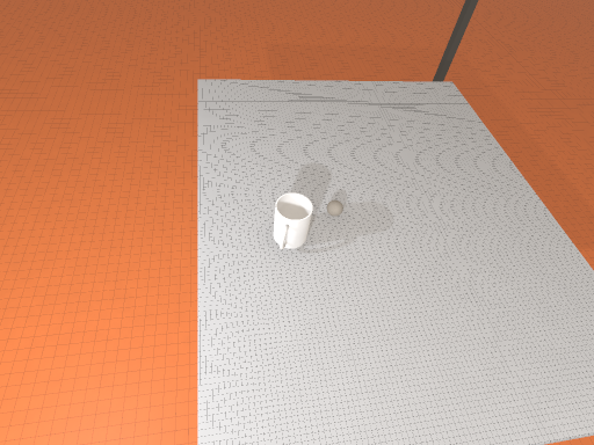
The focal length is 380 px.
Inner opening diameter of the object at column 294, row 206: 8.0 cm
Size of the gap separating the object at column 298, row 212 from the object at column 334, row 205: 7.8 cm
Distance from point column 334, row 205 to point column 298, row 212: 10.1 cm
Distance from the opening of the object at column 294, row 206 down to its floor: 10.6 cm
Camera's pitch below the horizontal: 50°
